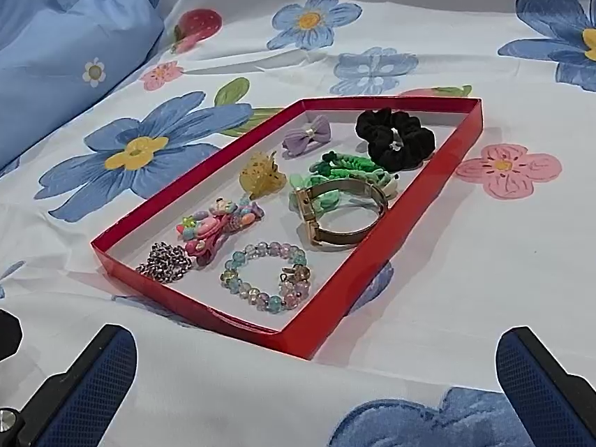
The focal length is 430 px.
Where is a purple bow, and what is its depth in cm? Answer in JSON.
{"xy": [296, 142], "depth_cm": 40.5}
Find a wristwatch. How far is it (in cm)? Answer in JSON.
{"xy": [319, 236], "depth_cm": 27.1}
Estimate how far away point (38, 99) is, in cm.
57.5
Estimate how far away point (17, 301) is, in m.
0.213
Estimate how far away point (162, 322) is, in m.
0.194
